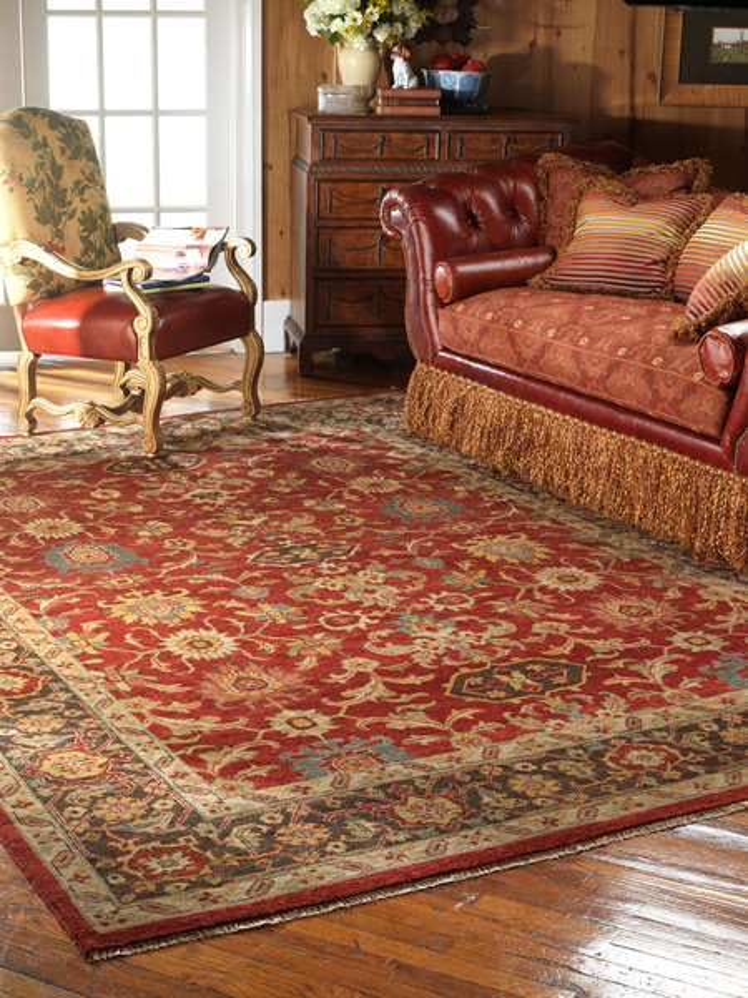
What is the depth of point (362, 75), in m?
5.895
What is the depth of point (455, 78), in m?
5.902
